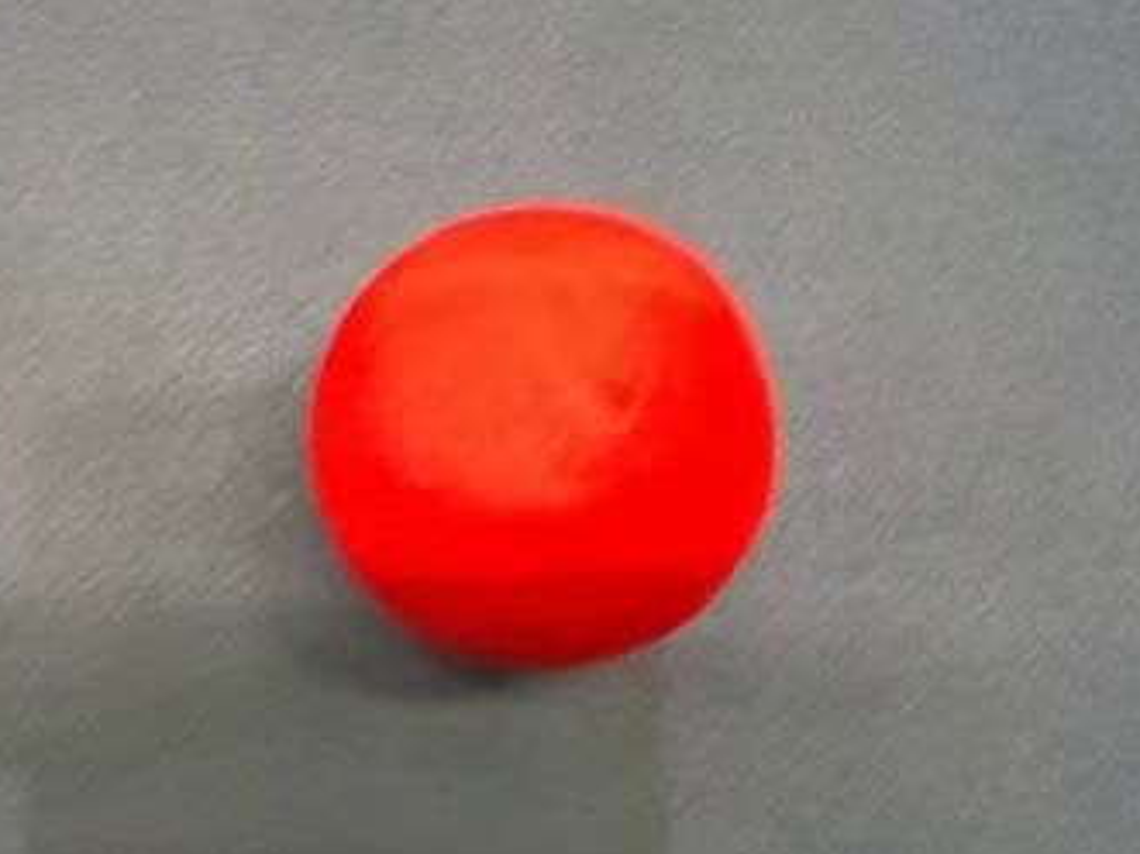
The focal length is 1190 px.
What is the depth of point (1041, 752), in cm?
11.1
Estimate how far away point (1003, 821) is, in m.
0.110
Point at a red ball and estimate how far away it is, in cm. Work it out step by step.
Location: (539, 432)
Edges: (311, 437), (773, 437)
Size in the image = 773 - 311 = 462 px
Real size ≈ 3.3 cm
Depth = focal length · real size / size in the image = 1190 · 3.3 / 462 = 8.5 cm
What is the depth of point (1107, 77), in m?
0.118
